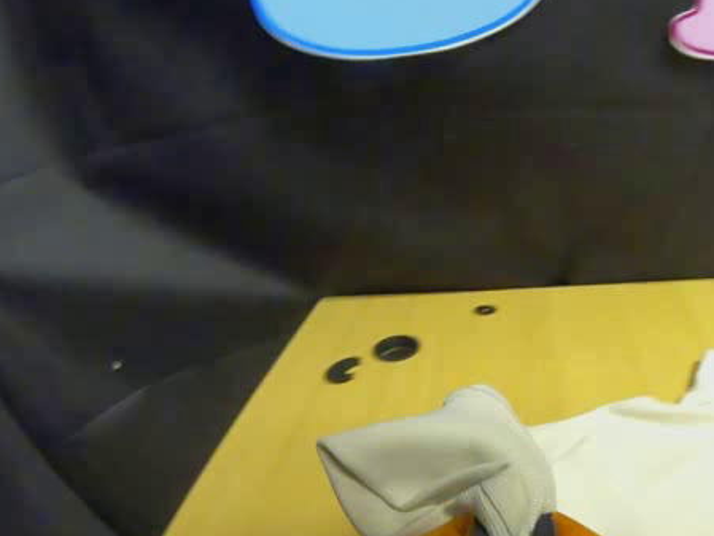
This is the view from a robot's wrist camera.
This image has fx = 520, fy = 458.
[INFO] the table seen at (250, 504) distance to camera: 14.0 inches
[INFO] the spot at (471, 525) observed depth: 4.8 inches
[INFO] line length the spot at (471, 525) to the cuff seen at (441, 468): 0.9 inches
[INFO] the spot at (102, 194) depth value: 22.4 inches
[INFO] sensor-to-spot at (431, 147) distance: 19.0 inches
[INFO] the cuff seen at (441, 468) distance to camera: 5.5 inches
[INFO] farther one between the spot at (425, 322) and the spot at (271, 514): the spot at (425, 322)
[INFO] 3D dist the spot at (180, 400) to the spot at (271, 514): 13.6 inches
